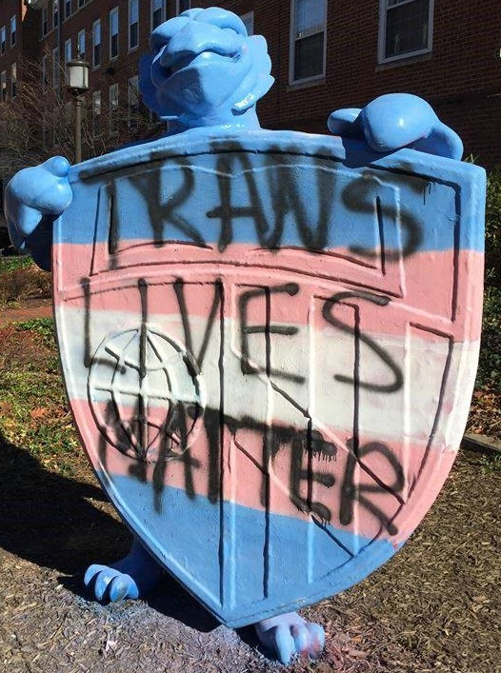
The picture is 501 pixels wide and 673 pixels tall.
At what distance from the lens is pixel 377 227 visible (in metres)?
1.86

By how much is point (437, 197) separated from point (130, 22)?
2131 cm

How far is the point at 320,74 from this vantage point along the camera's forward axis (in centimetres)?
1216

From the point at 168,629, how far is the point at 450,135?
1.90 metres

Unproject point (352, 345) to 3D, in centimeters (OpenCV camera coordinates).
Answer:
(29, 2, 194)

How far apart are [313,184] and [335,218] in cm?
12

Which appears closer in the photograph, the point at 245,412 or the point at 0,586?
the point at 245,412

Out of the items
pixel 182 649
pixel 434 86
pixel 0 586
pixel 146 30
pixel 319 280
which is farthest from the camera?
pixel 146 30

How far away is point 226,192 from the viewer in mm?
2066

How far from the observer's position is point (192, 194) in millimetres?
2115

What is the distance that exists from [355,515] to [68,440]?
10.5 feet

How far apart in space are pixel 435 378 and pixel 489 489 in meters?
2.35

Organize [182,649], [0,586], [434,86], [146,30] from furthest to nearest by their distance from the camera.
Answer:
1. [146,30]
2. [434,86]
3. [0,586]
4. [182,649]

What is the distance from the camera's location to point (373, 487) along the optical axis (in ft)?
6.39

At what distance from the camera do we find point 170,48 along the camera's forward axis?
2.12m

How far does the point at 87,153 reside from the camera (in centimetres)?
1692

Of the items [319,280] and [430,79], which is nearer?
[319,280]

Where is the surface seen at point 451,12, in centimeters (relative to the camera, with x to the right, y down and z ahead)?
(283, -455, 968)

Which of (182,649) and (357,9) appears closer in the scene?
(182,649)

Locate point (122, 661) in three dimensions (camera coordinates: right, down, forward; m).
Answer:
(-0.43, 1.09, 2.29)

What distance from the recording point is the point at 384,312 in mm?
1878

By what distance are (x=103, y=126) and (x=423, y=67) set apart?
953 centimetres

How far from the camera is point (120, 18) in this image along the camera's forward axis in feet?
69.8
